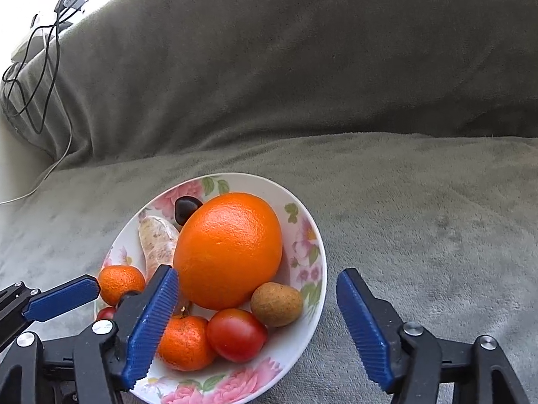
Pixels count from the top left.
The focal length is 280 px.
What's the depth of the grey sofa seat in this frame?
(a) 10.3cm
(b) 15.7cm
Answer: (b) 15.7cm
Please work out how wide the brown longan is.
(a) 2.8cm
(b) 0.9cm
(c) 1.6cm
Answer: (a) 2.8cm
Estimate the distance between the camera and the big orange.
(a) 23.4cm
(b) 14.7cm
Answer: (b) 14.7cm
